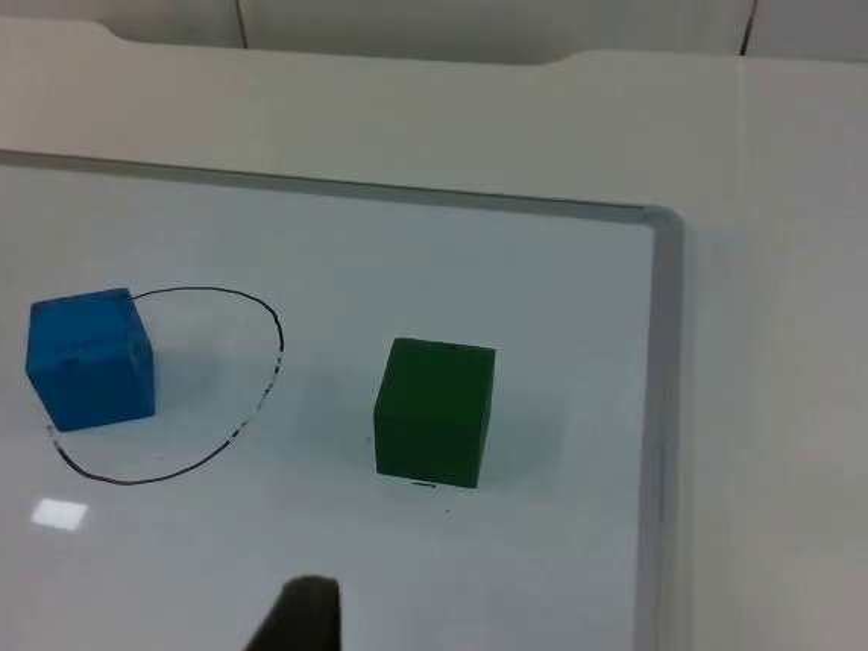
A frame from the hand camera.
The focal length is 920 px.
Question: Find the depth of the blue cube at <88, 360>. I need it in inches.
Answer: 17.5 in

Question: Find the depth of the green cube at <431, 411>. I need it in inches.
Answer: 16.1 in

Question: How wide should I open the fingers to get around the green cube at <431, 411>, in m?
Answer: 0.051 m

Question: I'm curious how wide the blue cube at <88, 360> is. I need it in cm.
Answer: 6.4 cm

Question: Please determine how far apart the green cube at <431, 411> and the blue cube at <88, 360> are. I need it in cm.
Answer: 16.7 cm

